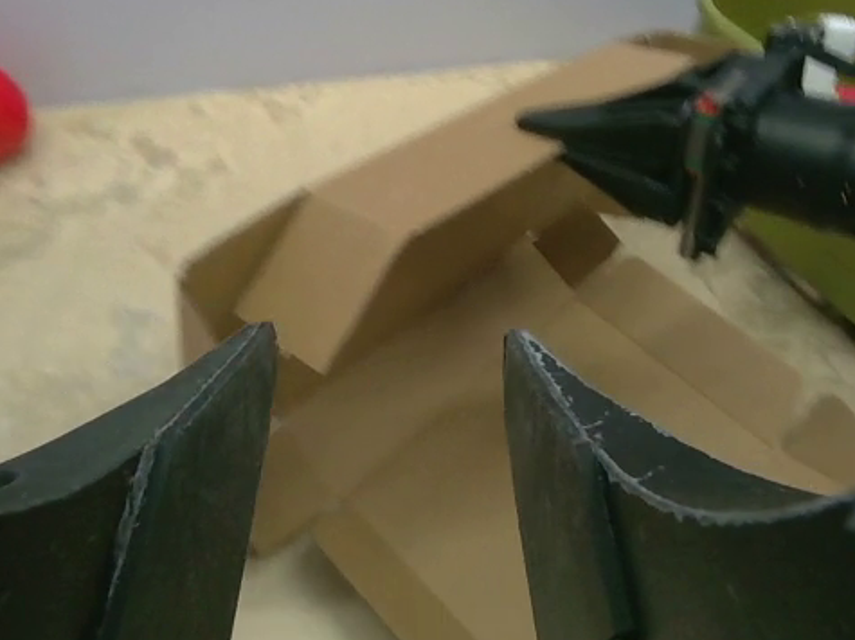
Q1. Let me know the depth of the box seen at (355, 274).
A. 10.6 inches
B. 20.7 inches
A1. A. 10.6 inches

Q2. Am I to the right of the box seen at (355, 274), meaning I should slide left?
A. No
B. Yes
A2. B. Yes

